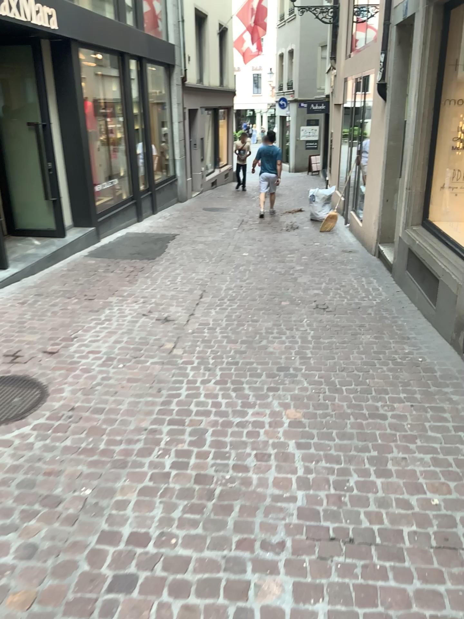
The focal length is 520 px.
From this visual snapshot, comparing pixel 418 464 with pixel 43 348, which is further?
pixel 43 348

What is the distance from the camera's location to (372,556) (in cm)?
198

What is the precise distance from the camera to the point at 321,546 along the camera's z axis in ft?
6.70

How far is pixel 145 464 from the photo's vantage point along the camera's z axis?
259 centimetres

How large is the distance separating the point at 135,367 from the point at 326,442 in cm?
158

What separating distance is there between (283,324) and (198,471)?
7.14ft

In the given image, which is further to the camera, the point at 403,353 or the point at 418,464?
the point at 403,353

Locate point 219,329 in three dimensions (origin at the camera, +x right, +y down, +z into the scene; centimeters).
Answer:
(-10, 23, 446)

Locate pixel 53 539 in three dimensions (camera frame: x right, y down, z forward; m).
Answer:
(-0.73, 0.97, 2.12)

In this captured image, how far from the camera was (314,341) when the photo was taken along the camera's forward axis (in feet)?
13.5

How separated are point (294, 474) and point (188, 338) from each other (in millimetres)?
1971

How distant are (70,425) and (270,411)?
1.16 meters

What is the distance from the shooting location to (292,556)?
6.55 feet

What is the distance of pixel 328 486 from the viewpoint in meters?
2.39

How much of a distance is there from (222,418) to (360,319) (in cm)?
199

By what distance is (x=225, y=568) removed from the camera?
1.95m

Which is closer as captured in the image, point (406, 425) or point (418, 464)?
point (418, 464)

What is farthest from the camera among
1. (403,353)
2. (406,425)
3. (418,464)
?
(403,353)

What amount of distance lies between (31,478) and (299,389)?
166 cm

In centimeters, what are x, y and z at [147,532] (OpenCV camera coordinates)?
(-35, 95, 214)

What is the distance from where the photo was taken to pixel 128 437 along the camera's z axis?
2.83m

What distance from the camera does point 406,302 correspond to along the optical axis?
4887 millimetres

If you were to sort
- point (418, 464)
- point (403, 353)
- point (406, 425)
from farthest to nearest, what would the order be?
1. point (403, 353)
2. point (406, 425)
3. point (418, 464)
